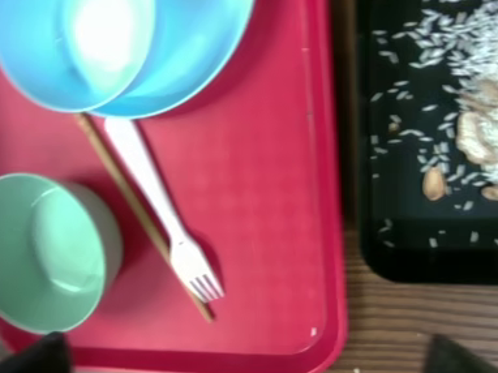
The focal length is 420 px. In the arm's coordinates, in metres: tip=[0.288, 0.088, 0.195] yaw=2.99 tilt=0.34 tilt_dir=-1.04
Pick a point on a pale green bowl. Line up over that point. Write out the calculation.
Pale green bowl: pixel (43, 243)
Where the gripper would land: (311, 201)
Error right in the image ≈ -0.216 m
Error up in the image ≈ -0.044 m
Image right, in the arm's axes = (cos(yaw), sin(yaw)) = (cos(2.99), sin(2.99)) = (-0.989, 0.151)
Image up, in the arm's axes = (-sin(yaw), cos(yaw)) = (-0.151, -0.989)
Move = error right × image right + error up × image up = -0.216 × (-0.989, 0.151) + (-0.044) × (-0.151, -0.989) = (0.220, 0.011) m
Target = tip + move = (0.288, 0.088) + (0.220, 0.011) = (0.508, 0.099) m
Length of the move = √(0.220² + 0.011²) = 0.220 m
Lined up before moving (within 0.02 m)? 0.220 ≥ 0.02, so no
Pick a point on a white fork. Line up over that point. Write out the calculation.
White fork: pixel (193, 270)
Where the gripper would land: (311, 201)
Error right in the image ≈ -0.085 m
Error up in the image ≈ -0.055 m
Image right, in the arm's axes = (cos(yaw), sin(yaw)) = (cos(2.99), sin(2.99)) = (-0.989, 0.151)
Image up, in the arm's axes = (-sin(yaw), cos(yaw)) = (-0.151, -0.989)
Move = error right × image right + error up × image up = -0.085 × (-0.989, 0.151) + (-0.055) × (-0.151, -0.989) = (0.092, 0.042) m
Target = tip + move = (0.288, 0.088) + (0.092, 0.042) = (0.380, 0.130) m
Length of the move = √(0.092² + 0.042²) = 0.101 m
Lined up before moving (within 0.02 m)? 0.101 ≥ 0.02, so no
